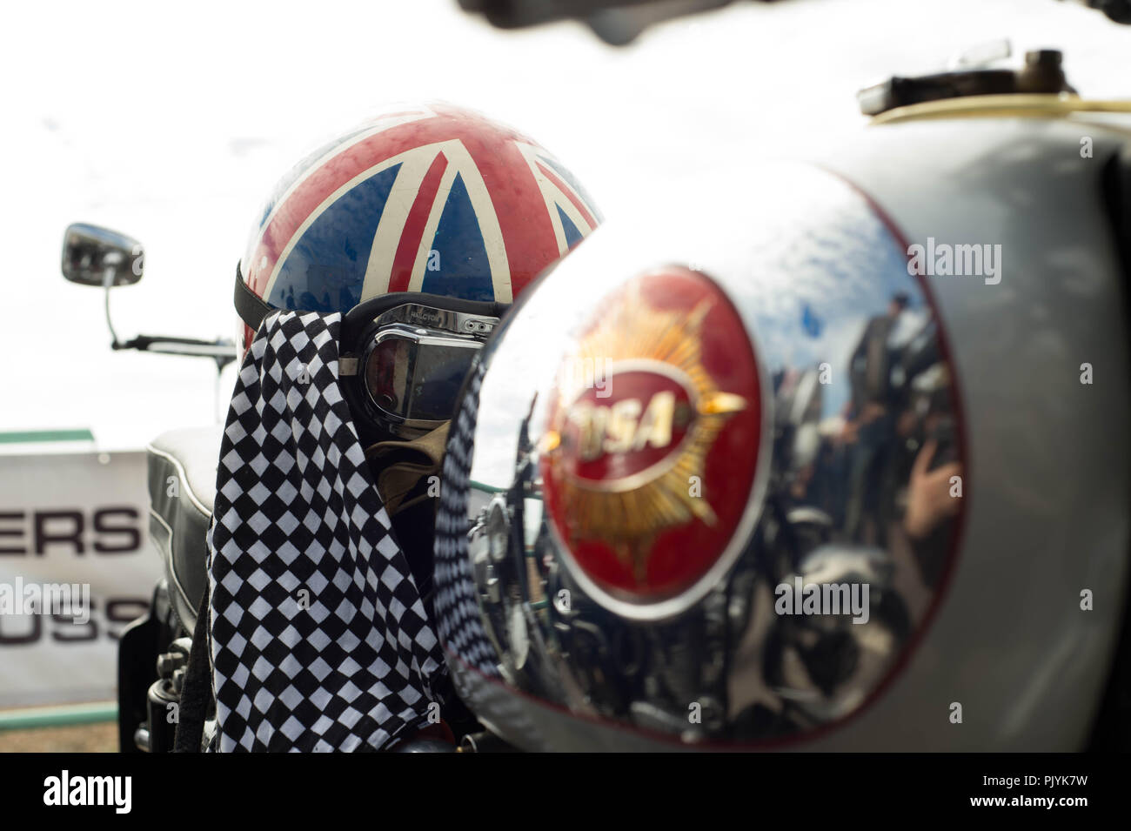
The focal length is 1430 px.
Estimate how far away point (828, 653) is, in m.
0.571
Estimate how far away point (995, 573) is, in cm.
55.6
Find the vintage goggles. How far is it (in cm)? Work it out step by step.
Pixel: (403, 353)
Edge pixels: (244, 321), (471, 365)
Size in the image = √((471 - 244)² + (365 - 321)²) = 231 px
Physical size ≈ 14.9 cm
Distance from the camera = focal length · physical size / size in the image = 1430 · 14.9 / 231 = 92.2 cm
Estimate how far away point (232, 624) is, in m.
0.853
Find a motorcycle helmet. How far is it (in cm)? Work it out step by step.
Pixel: (411, 252)
Edge pixels: (245, 347), (538, 144)
Size in the image = √((538 - 245)² + (347 - 144)²) = 356 px
Physical size ≈ 24.8 cm
Distance from the camera = focal length · physical size / size in the image = 1430 · 24.8 / 356 = 99.6 cm
